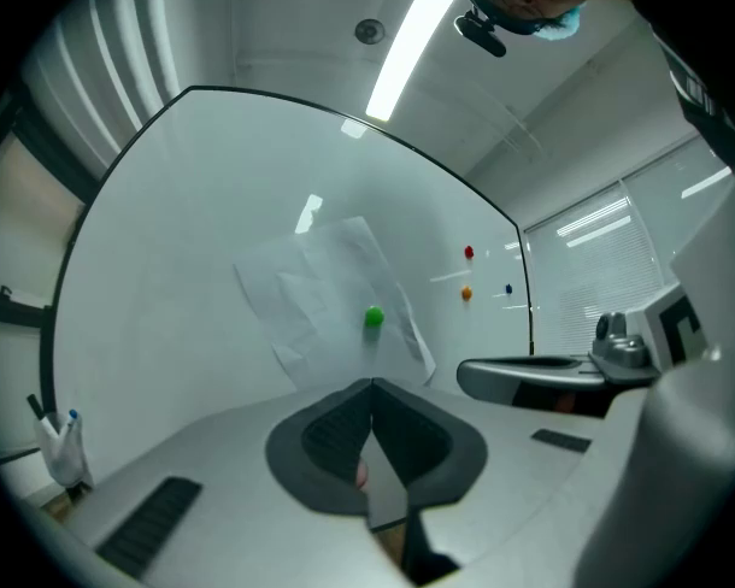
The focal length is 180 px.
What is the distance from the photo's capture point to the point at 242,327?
19.7 cm

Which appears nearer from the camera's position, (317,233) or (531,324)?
(317,233)

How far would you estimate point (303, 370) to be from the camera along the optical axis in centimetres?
21.6

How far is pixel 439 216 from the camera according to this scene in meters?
0.386

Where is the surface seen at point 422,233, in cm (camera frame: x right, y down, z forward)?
(11.1, -12.4, 34.9)

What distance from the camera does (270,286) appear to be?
8.58 inches

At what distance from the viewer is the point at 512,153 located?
1474mm

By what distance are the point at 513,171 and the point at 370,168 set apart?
2.390 meters

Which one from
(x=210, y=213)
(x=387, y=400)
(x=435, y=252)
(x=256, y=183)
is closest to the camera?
(x=387, y=400)

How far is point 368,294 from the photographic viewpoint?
27.3 centimetres

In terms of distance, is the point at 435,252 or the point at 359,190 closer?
the point at 359,190

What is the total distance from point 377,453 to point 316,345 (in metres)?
0.192

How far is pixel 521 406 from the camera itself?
83 millimetres

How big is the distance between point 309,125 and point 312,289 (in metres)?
0.351

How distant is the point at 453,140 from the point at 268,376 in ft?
8.401

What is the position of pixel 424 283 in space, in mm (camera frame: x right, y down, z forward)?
(105, -19, 325)

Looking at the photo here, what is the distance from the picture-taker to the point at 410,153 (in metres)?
0.396
